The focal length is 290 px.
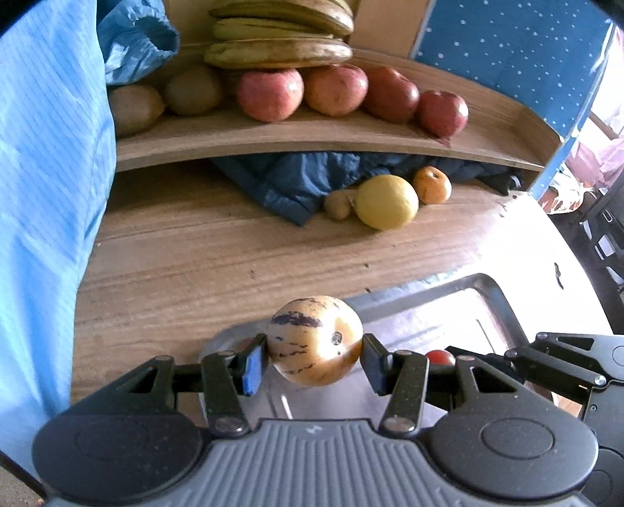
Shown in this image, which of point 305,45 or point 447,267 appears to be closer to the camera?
point 305,45

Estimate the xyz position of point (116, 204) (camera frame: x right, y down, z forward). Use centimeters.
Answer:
(-20.6, -6.9, 24.4)

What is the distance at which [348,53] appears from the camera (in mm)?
215

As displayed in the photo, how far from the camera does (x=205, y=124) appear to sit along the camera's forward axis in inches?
9.10

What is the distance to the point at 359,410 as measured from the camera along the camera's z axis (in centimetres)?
18.9

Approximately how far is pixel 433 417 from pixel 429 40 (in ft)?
1.42

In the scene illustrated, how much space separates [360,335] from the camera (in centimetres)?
13.6

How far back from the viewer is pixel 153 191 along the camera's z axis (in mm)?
262

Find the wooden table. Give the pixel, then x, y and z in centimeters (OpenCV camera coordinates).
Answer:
(218,257), at (-8.1, -1.1, 23.6)

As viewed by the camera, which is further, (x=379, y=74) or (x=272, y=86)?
(x=379, y=74)

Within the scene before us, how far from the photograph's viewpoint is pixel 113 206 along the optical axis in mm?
242

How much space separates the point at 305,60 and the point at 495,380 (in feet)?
0.83

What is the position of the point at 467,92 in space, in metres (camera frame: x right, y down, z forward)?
(0.237, -0.275, 0.337)

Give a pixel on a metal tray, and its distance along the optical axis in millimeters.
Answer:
[491, 296], 265 millimeters

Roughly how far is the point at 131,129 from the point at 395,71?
0.927ft

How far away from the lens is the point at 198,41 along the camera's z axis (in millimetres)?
203

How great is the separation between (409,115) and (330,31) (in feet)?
0.43

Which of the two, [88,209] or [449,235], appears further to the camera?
[449,235]

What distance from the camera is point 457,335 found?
0.777ft
